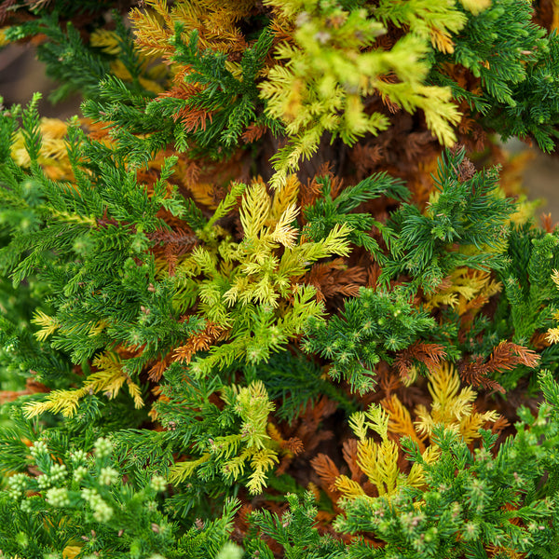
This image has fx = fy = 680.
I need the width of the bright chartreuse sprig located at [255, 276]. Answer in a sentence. The bright chartreuse sprig located at [255, 276] measures 3.4 inches across.
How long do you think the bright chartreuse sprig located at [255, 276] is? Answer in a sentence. A ruler laid along the bright chartreuse sprig located at [255, 276] would read about 5.1 inches.
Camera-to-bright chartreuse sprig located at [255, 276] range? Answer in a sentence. The depth of the bright chartreuse sprig located at [255, 276] is 16.7 inches.
